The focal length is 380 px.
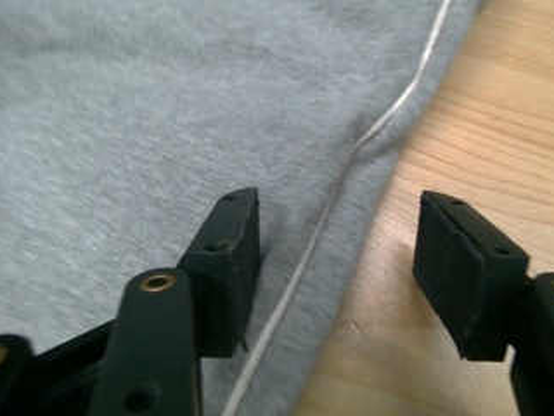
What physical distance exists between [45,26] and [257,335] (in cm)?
14.8

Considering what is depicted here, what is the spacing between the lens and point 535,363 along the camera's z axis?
0.059m

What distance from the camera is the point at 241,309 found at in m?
0.078

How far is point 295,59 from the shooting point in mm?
130

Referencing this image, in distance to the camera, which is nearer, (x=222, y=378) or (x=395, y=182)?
(x=222, y=378)

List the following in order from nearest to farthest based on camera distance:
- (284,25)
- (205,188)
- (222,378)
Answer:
(222,378) → (205,188) → (284,25)

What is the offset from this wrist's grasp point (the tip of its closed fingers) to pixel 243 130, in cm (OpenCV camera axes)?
(-2.8, -3.0, 0.6)

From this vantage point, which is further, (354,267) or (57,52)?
(57,52)

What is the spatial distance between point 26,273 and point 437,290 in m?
0.101

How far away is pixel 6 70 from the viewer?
0.477ft

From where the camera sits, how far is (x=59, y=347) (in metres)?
0.066

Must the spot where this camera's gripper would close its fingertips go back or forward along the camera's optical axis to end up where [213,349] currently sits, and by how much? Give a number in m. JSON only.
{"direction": "back", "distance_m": 0.036}

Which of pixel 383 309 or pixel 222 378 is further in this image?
pixel 383 309

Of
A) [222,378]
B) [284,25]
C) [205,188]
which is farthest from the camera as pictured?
[284,25]

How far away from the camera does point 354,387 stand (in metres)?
0.099

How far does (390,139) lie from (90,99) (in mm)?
101

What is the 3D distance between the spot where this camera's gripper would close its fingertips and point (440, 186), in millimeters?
40

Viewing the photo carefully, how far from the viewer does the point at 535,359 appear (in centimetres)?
5.9

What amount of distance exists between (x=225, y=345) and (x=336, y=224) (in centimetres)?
4.1

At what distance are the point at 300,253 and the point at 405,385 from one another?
4.5cm

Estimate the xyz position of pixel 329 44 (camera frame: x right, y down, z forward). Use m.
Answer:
(0.019, -0.058, 0.132)

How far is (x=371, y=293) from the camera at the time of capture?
108 millimetres

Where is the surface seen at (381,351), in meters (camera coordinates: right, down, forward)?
(0.029, 0.039, 0.102)

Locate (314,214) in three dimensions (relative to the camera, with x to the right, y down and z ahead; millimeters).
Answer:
(10, 2, 98)

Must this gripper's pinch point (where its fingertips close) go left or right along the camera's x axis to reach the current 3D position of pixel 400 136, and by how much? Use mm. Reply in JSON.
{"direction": "right", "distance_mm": 20}

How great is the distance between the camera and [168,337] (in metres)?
0.056
